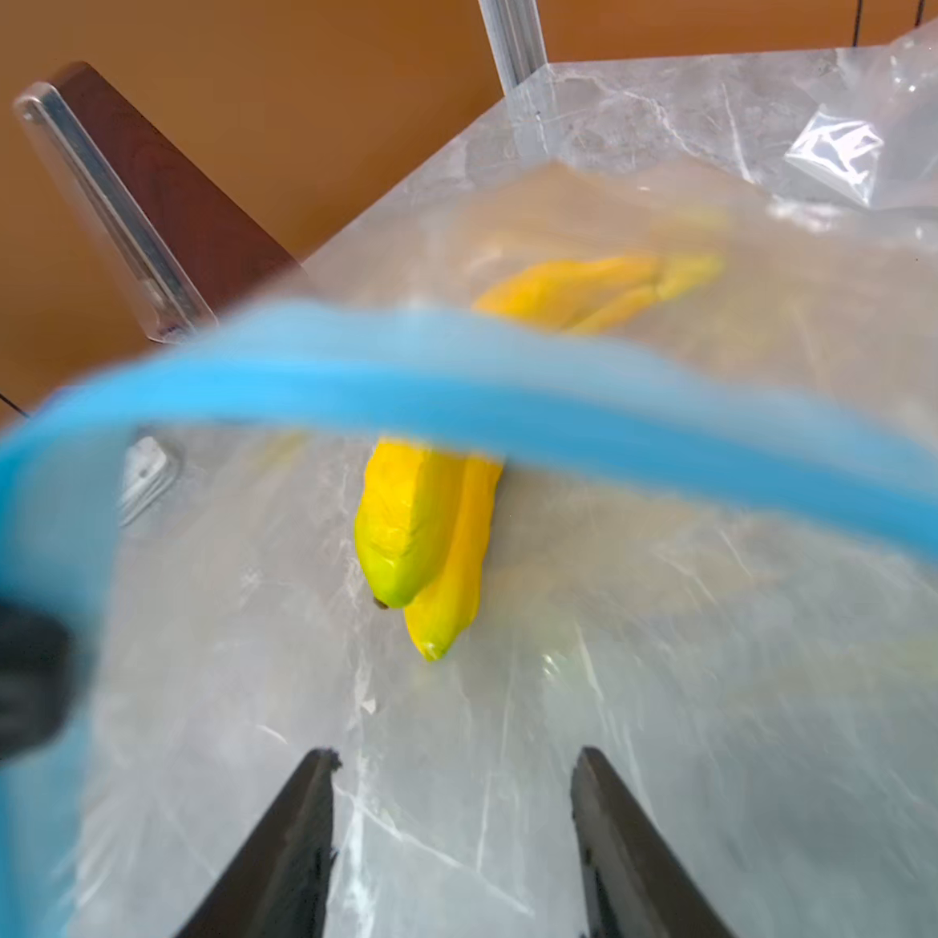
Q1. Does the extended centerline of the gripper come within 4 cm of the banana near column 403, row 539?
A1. yes

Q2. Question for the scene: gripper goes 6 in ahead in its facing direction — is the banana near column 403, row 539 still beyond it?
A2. no

